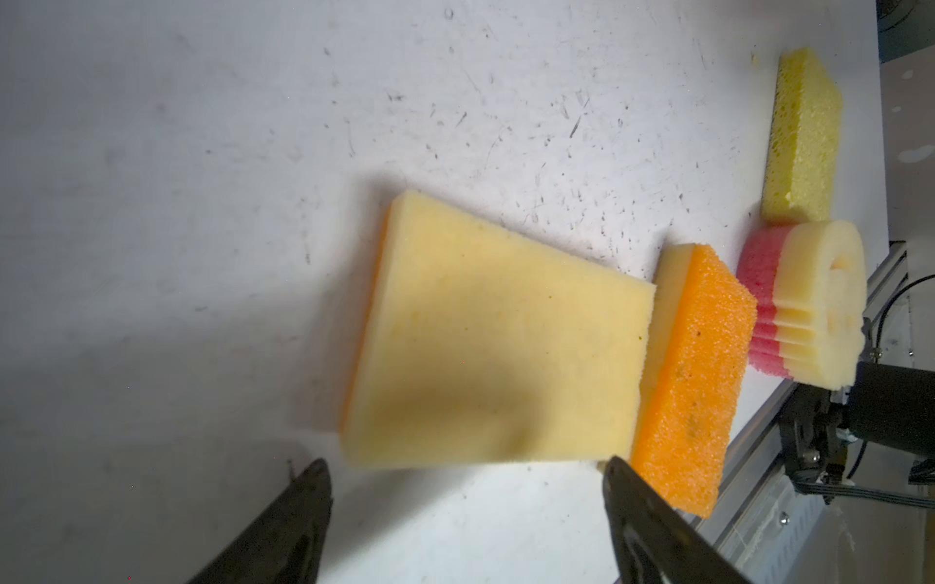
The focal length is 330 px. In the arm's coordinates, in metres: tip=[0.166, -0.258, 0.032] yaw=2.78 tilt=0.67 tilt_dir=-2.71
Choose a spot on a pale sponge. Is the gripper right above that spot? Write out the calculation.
Pale sponge: at (495, 343)
Where the gripper would land: (453, 465)
Offset right in the image ≈ 0.015 m
Offset up in the image ≈ 0.034 m
Image right, in the arm's axes = (cos(yaw), sin(yaw)) = (cos(2.78), sin(2.78)) = (-0.935, 0.354)
Image up, in the arm's axes = (-sin(yaw), cos(yaw)) = (-0.354, -0.935)
Move = offset right × image right + offset up × image up = 0.015 × (-0.935, 0.354) + 0.034 × (-0.354, -0.935) = (-0.026, -0.026) m
Target = tip + move = (0.166, -0.258) + (-0.026, -0.026) = (0.140, -0.284) m
Distance to move = √((-0.026)² + (-0.026)²) = 0.037 m
Lined up (within 0.02 m)? 0.037 ≥ 0.02, so no
